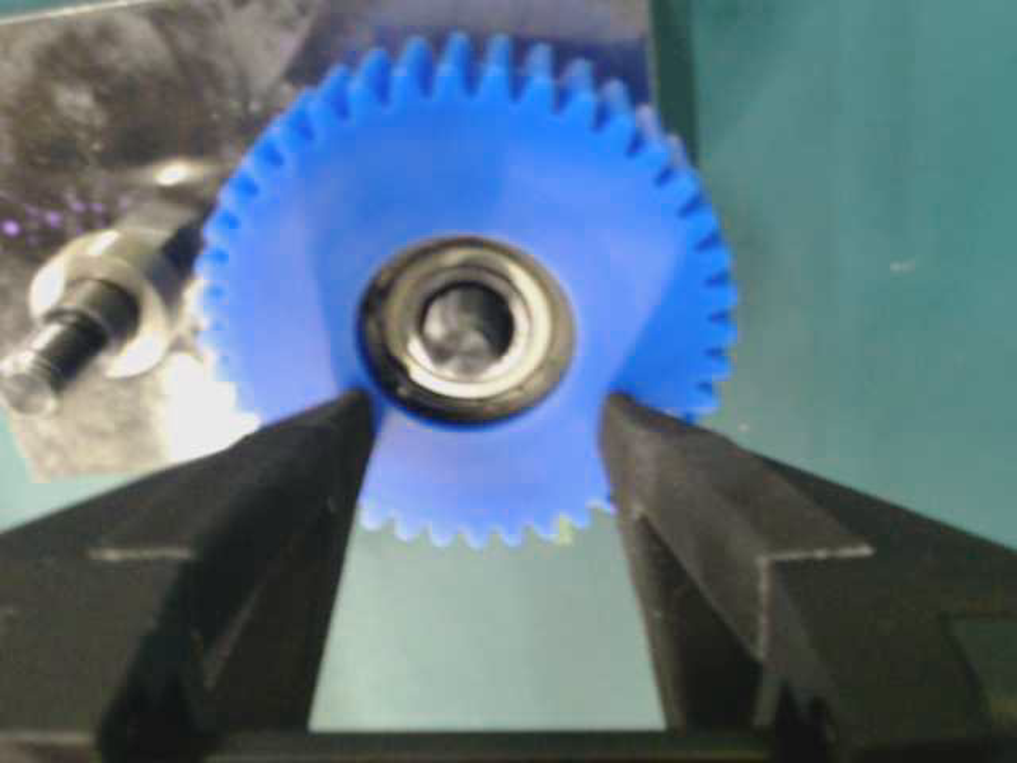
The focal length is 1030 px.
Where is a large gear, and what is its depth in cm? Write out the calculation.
Location: (479, 271)
Edges: (302, 97), (597, 425)
Apparent size = sqrt((597 - 302)**2 + (425 - 97)**2) = 441 px
Actual size ~ 6.8 cm
Distance = focal length * actual size / apparent size = 1030 * 6.8 / 441 = 15.9 cm
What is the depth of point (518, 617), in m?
0.288
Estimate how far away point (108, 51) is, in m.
0.192
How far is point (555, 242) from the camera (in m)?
0.153
